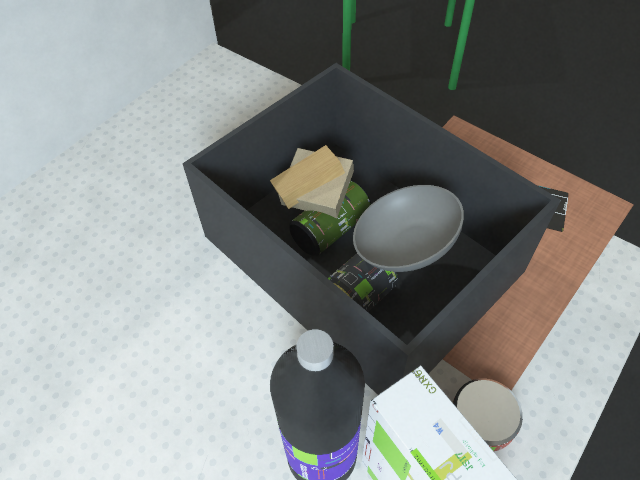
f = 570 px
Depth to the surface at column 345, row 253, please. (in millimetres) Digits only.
890
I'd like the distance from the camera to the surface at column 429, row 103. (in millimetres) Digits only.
2002
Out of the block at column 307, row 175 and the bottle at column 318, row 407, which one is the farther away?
block
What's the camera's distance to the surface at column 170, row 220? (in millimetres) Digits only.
940
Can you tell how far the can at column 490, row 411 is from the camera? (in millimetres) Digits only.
709
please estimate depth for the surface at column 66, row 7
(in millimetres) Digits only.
905
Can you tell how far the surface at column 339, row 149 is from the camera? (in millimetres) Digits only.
1021
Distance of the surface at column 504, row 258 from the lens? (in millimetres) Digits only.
684
